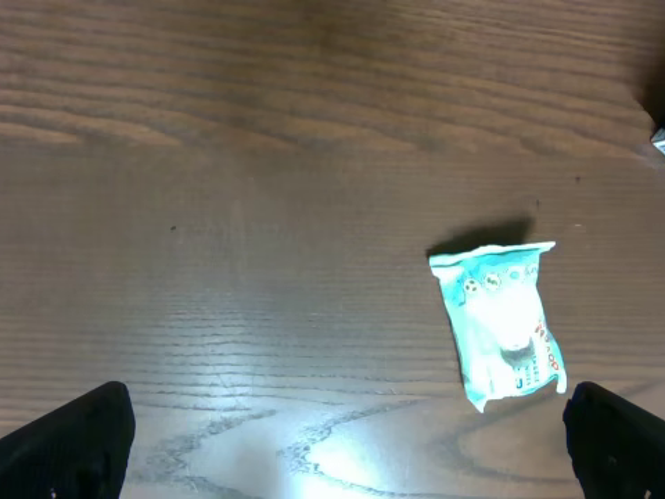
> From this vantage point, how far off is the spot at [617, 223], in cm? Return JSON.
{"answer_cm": 34.4}
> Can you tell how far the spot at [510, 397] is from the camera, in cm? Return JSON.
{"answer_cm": 34.0}
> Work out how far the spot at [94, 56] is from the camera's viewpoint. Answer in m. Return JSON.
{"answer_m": 0.291}
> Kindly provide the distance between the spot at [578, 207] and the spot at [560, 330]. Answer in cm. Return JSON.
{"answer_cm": 9.6}
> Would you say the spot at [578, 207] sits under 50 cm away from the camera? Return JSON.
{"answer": true}
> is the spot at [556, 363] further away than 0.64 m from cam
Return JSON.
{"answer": false}
